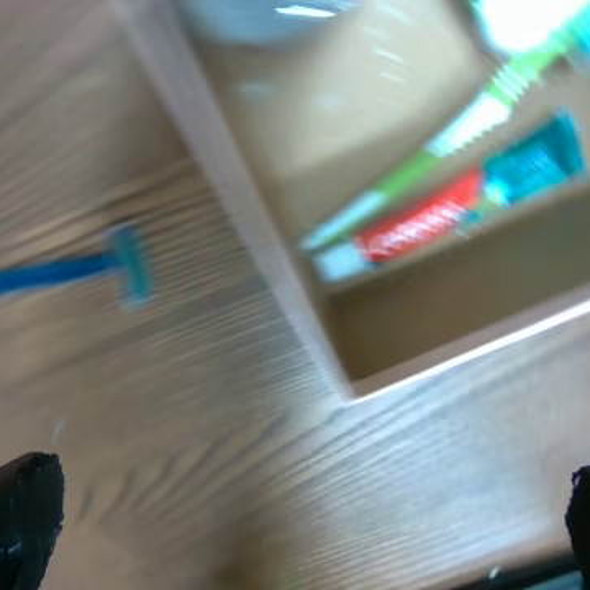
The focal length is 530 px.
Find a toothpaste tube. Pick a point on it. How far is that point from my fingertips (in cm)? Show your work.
Where the fingertips would meet: pixel (307, 484), depth ≈ 9.5 cm
Toothpaste tube: pixel (538, 164), depth ≈ 27.2 cm
Ahead = object depth - fingertip depth = 27.2 - 9.5 = 17.7 cm
Right of the fingertips ≈ 11.7 cm
Down from the fingertips ≈ -10.1 cm
Straight-line distance = √(ahead² + right² + down²) = √(17.7² + 11.7² + (-10.1)²) = 23.5 cm
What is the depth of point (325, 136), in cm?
26.7
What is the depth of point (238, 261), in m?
0.29
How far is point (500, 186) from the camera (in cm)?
27.6
